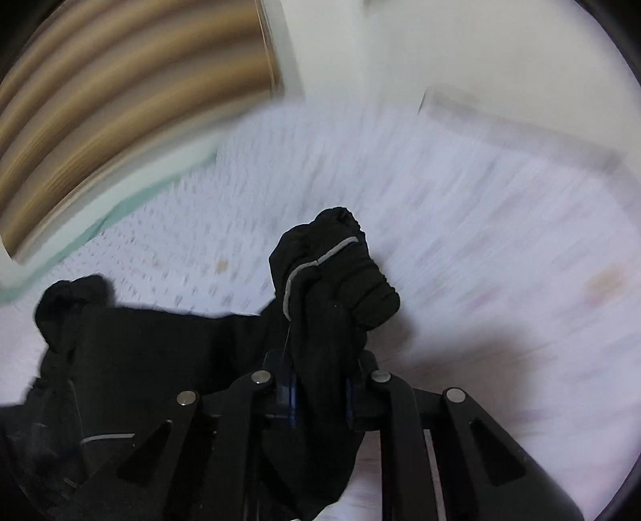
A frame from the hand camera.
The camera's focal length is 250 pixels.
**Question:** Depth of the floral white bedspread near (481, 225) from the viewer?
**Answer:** 149 mm

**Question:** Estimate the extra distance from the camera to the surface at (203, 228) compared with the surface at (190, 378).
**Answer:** 313 mm

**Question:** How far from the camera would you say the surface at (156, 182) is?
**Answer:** 668 mm

